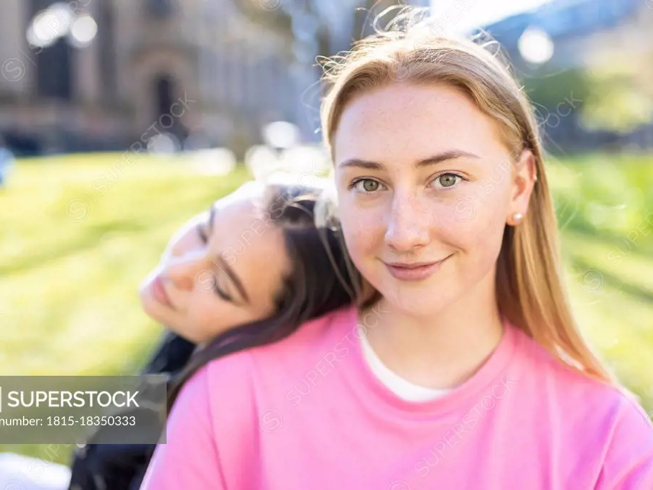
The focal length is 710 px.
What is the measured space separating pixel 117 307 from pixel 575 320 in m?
4.54

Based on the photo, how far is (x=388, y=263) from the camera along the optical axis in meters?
1.59

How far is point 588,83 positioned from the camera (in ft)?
97.0

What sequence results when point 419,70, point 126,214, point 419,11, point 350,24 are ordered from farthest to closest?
point 126,214
point 350,24
point 419,11
point 419,70

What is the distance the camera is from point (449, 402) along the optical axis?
165cm

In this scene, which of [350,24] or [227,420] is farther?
[350,24]

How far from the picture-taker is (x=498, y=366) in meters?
1.71

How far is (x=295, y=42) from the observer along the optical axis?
9.98 meters

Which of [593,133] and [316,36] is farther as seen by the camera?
[593,133]

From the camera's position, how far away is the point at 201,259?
1.89 m

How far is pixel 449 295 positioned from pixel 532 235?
370mm

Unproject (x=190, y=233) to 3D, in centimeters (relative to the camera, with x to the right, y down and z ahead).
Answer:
(-38, -3, 197)

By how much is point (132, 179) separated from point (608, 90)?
23437mm

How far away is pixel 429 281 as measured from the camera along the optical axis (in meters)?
1.58

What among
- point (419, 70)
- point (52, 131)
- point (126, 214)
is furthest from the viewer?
point (52, 131)

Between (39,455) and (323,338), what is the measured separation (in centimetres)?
202

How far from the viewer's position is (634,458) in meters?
1.51

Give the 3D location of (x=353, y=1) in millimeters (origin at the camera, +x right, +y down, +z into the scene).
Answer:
(268, -2452, 7142)

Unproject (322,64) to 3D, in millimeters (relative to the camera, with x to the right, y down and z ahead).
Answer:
(-10, -515, 2018)

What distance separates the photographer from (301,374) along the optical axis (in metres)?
1.75

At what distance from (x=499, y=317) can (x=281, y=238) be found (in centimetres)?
61

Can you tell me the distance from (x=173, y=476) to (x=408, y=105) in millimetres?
984

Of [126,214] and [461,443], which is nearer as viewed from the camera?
[461,443]
